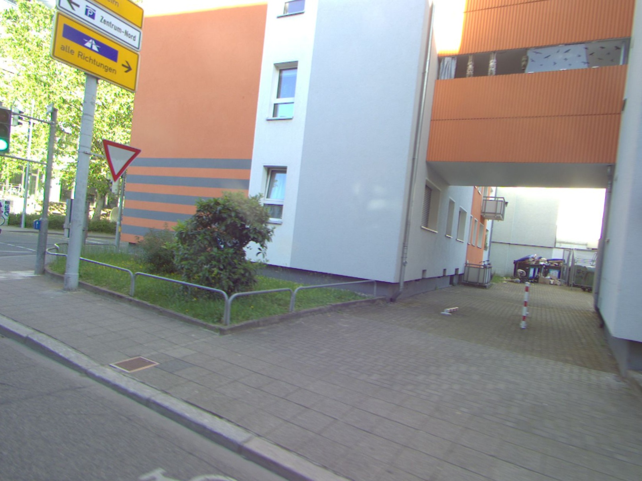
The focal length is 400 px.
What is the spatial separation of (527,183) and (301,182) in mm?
6956

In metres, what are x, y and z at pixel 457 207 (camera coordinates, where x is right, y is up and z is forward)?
(5.46, 1.25, 15.69)

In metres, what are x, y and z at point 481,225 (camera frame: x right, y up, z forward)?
(10.11, 0.87, 24.62)

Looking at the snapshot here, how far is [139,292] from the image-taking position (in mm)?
7000

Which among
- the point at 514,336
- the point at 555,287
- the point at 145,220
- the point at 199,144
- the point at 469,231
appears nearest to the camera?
the point at 514,336

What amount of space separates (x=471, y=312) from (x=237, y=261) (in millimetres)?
6017

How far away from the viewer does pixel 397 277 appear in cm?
951

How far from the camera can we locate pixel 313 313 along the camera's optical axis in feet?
23.3

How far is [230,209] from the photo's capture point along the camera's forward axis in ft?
21.5

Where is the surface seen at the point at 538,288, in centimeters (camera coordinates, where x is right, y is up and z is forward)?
(1234, -261, 2201)

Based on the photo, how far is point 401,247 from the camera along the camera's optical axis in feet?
31.2

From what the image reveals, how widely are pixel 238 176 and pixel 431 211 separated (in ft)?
20.5

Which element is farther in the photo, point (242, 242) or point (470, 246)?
point (470, 246)

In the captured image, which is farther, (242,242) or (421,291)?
(421,291)

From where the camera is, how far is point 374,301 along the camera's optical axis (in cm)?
896

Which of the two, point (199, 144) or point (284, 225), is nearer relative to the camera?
point (284, 225)

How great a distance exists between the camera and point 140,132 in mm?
13813

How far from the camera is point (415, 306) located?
31.2ft

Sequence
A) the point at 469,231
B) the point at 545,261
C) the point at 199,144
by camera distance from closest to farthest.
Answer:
the point at 199,144 → the point at 469,231 → the point at 545,261

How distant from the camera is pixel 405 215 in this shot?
31.3ft

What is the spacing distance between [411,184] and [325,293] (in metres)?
3.36

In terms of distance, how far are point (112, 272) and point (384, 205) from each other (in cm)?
609

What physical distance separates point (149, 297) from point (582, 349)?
7.46 metres
